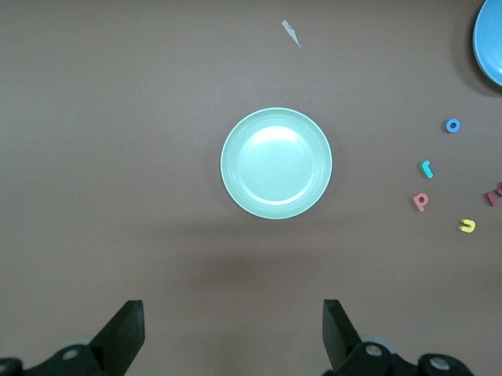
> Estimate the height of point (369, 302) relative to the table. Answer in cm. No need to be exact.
Around 0 centimeters
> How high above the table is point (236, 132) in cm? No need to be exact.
Around 2 centimeters
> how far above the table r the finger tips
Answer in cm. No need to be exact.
Around 41 centimeters
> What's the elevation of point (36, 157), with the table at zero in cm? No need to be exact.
Around 0 centimeters
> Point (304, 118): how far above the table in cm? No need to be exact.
Around 2 centimeters
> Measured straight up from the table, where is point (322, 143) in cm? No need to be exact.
Around 2 centimeters
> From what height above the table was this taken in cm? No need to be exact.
Around 57 centimeters
